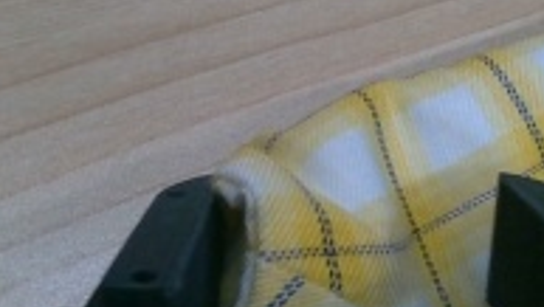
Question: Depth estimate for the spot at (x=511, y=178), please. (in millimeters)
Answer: 86 mm

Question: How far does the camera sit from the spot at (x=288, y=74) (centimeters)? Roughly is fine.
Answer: 13 cm

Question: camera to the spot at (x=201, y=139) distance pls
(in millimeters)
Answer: 122 mm

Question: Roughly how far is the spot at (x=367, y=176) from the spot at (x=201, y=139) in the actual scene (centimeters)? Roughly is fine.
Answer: 4 cm

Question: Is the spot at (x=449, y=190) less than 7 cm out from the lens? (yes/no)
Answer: No

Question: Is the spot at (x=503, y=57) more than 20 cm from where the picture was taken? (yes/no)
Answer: No

